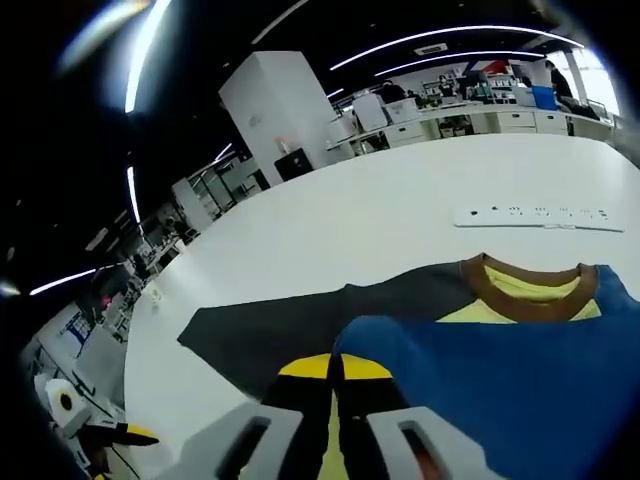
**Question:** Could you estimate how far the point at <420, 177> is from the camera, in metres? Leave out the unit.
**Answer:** 0.398

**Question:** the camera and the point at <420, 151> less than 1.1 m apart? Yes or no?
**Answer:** yes

